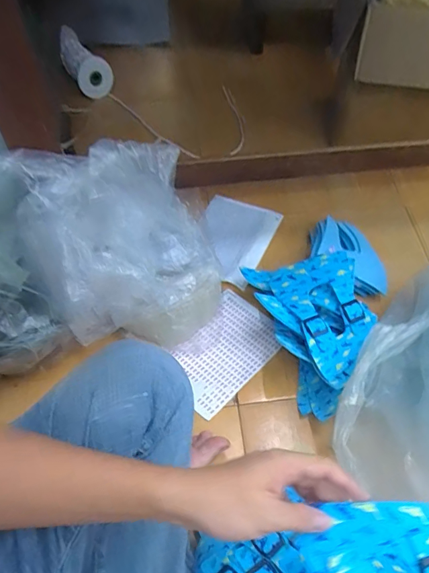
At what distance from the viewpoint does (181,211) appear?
684 mm

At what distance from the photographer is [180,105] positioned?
50.80 inches

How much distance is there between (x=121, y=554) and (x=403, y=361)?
17.85 inches

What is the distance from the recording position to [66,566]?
0.342 metres

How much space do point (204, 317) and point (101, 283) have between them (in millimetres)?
182

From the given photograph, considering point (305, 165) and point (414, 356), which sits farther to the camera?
point (305, 165)

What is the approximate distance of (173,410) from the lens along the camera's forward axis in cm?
40.1

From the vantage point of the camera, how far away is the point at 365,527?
273 mm

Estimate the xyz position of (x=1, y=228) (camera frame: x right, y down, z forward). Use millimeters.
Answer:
(-285, -67, 601)

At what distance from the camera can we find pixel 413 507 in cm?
27.5

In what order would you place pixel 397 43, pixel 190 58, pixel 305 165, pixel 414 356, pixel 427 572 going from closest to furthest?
pixel 427 572
pixel 414 356
pixel 305 165
pixel 397 43
pixel 190 58

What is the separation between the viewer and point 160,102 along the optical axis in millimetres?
1262

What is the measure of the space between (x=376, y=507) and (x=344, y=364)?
0.987 ft

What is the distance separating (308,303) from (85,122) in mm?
741

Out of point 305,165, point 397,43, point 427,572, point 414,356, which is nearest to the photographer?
point 427,572

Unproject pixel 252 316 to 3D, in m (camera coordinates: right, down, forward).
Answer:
(0.067, 0.059, 0.715)

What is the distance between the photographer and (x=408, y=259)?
818 mm

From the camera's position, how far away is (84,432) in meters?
0.363

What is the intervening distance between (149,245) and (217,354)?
200 millimetres

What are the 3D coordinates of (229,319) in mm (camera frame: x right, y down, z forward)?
(27, 65, 709)

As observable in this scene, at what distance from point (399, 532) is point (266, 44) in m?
1.303

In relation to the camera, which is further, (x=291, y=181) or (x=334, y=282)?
(x=291, y=181)
